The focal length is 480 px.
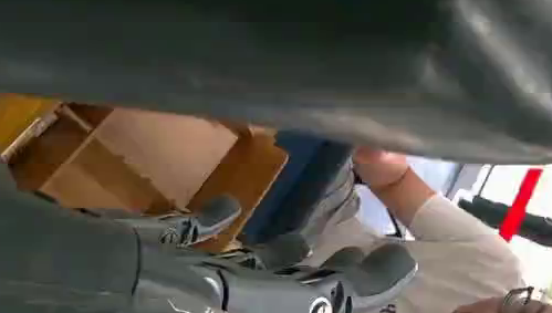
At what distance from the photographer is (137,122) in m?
0.423

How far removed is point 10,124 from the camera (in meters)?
0.335

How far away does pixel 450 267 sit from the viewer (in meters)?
0.896

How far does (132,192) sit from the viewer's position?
0.425 meters

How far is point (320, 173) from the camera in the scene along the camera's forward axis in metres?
0.630
